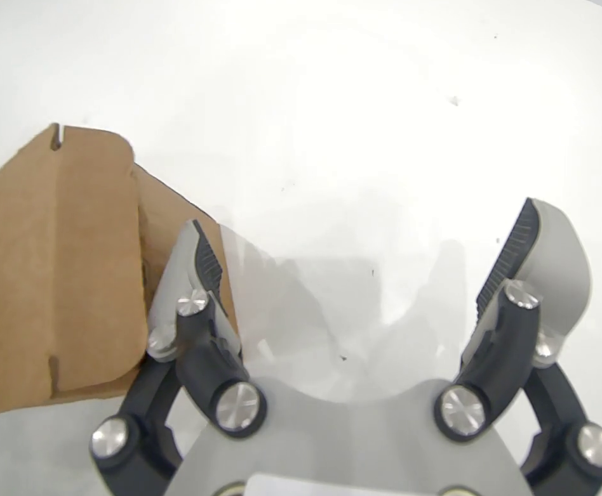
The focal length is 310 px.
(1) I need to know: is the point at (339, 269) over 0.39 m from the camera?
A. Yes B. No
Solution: B.
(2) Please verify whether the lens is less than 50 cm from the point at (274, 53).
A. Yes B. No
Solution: A.
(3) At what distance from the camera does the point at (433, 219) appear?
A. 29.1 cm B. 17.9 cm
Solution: B.
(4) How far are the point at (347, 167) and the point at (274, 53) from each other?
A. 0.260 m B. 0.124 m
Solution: B.
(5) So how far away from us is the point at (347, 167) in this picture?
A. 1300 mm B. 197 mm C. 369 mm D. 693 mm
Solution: B.
